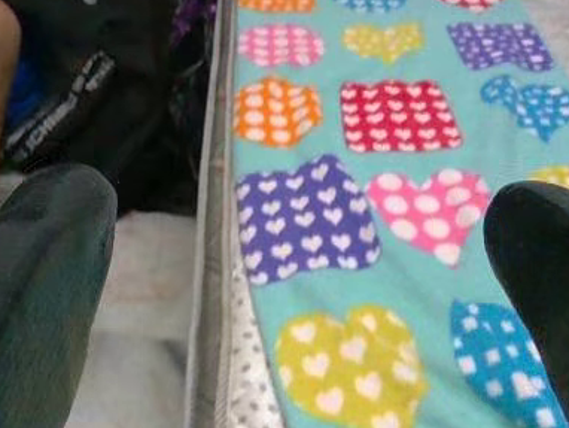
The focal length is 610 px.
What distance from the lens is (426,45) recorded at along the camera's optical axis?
85.9 cm

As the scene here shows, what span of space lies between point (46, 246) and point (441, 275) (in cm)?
51.3

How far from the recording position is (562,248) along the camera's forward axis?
0.09 metres

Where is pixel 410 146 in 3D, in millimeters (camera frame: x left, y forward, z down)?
(-144, 692, -78)

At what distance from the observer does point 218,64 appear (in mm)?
877

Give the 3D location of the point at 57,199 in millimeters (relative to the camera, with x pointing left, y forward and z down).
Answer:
(32, 83, -2)

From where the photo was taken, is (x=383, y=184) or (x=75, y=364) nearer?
(x=75, y=364)

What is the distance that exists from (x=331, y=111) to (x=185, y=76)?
0.39 metres

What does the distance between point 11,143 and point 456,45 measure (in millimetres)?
885

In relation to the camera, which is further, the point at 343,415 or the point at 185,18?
the point at 185,18

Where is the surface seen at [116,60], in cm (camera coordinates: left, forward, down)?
(31.2, 109.5, -28.6)

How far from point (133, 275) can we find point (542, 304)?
1.03 m

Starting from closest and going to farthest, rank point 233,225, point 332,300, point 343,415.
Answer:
point 343,415, point 332,300, point 233,225

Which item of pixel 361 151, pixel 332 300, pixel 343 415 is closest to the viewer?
pixel 343 415

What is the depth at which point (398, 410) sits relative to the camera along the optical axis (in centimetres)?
45.6

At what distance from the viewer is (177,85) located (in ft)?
3.40

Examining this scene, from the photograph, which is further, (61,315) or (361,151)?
(361,151)

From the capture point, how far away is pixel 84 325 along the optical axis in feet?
0.29

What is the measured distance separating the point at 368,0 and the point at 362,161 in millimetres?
405

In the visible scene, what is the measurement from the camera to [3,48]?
787 mm

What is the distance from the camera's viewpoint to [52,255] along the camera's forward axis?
0.07 meters

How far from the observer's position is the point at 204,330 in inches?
21.67

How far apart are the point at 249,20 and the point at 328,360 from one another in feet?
1.89
